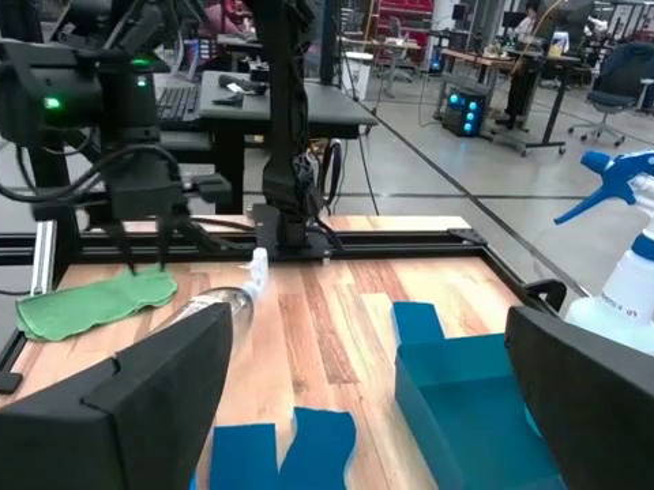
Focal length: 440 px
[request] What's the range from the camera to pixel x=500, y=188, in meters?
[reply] 3.810 metres.
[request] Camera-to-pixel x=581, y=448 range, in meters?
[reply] 0.079 metres.
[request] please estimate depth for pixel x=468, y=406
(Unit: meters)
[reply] 0.530 metres.
